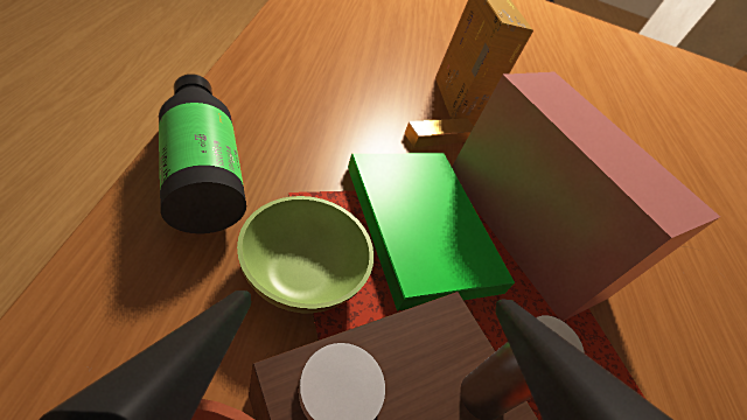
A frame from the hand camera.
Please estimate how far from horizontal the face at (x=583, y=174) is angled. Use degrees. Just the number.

90

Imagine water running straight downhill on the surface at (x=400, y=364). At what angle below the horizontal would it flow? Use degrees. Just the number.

0

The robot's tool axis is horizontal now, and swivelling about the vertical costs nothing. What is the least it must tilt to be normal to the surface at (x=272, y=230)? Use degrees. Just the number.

38

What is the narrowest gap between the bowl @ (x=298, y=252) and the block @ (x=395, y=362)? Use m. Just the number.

0.023

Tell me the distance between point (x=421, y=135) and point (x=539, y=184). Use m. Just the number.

0.136

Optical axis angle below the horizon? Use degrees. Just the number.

46

